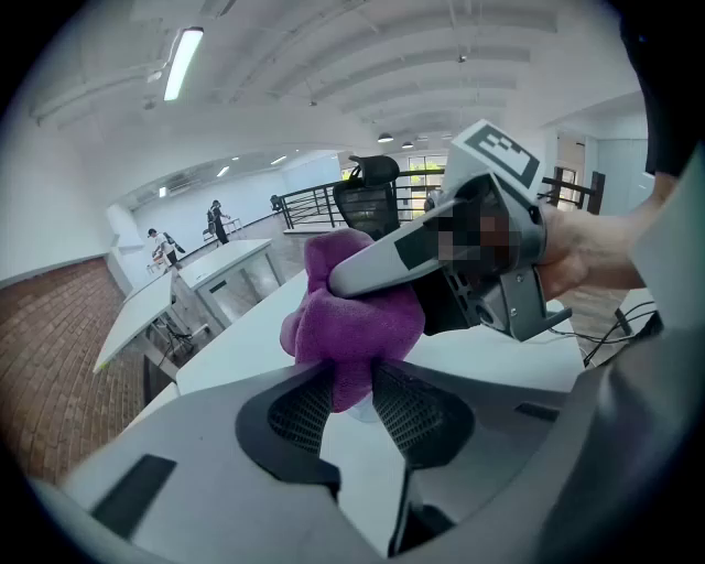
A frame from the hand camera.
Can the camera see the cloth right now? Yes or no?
yes
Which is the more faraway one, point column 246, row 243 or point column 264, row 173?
point column 264, row 173
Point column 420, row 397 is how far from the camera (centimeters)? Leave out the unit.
4.4
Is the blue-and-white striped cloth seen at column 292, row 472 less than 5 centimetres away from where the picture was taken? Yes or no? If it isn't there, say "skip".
skip
